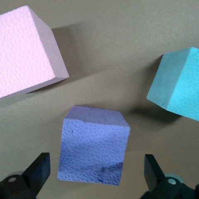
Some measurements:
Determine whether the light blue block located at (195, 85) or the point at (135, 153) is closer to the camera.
the light blue block located at (195, 85)

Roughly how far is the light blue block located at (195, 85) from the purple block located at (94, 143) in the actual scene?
approximately 103 millimeters

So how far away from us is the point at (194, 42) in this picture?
approximately 188 millimeters

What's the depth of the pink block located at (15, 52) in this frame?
approximately 131 millimeters

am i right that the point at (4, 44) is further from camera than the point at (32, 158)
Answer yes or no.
no

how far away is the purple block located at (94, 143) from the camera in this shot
approximately 142 millimeters

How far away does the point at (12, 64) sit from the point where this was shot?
approximately 133 millimeters

